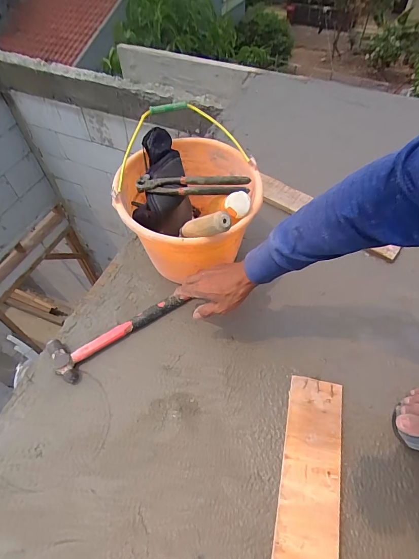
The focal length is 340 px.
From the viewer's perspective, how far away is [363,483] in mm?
546

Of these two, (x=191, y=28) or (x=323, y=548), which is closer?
(x=323, y=548)

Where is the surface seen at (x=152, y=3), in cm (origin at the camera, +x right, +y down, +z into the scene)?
(-28.8, -139.6, 172.9)

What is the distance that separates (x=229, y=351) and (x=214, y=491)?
0.785ft

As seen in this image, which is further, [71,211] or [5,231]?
[71,211]

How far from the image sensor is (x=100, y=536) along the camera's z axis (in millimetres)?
518

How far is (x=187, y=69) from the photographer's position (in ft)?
4.45

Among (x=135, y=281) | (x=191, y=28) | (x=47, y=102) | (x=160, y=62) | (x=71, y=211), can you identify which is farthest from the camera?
(x=71, y=211)

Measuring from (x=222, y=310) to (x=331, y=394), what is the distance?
253mm

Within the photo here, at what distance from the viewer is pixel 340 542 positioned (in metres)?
0.51

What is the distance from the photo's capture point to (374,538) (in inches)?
19.92

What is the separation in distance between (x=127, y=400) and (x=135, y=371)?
5.7cm

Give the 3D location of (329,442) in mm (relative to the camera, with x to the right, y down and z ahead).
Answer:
(202, 274, 575)

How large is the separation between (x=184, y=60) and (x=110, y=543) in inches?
58.85

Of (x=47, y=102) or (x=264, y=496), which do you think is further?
(x=47, y=102)

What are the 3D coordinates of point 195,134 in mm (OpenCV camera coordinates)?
(-64, -640, 1506)

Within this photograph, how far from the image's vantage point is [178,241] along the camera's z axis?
1.957ft

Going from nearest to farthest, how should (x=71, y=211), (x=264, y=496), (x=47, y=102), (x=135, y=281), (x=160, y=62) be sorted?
(x=264, y=496) < (x=135, y=281) < (x=160, y=62) < (x=47, y=102) < (x=71, y=211)

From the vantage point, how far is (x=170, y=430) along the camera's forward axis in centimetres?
60.3

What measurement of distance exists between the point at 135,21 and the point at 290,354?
205.2cm

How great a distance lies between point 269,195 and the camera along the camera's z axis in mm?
908

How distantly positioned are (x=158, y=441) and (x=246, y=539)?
0.20m

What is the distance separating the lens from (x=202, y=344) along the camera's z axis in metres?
0.69
